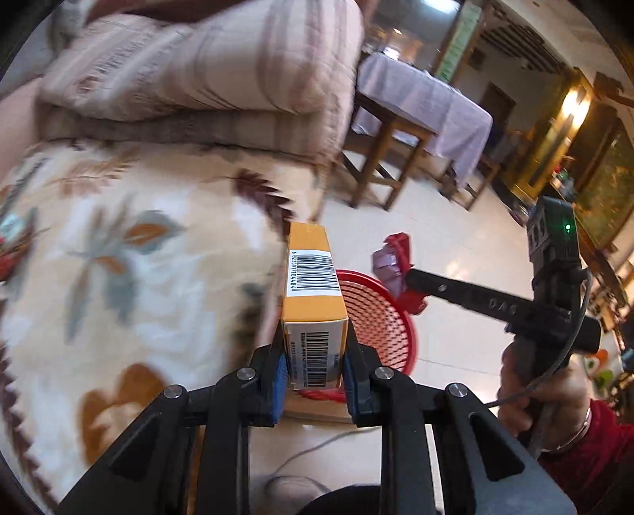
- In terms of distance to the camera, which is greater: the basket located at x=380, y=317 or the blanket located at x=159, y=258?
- the basket
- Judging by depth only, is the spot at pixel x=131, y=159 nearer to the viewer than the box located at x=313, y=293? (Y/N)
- N
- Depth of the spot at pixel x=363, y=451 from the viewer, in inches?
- 18.5 inches
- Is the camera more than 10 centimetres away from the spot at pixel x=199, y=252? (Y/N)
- Y
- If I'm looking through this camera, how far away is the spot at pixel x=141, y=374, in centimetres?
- 12.8 centimetres
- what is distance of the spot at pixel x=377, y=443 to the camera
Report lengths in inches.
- 19.3 inches
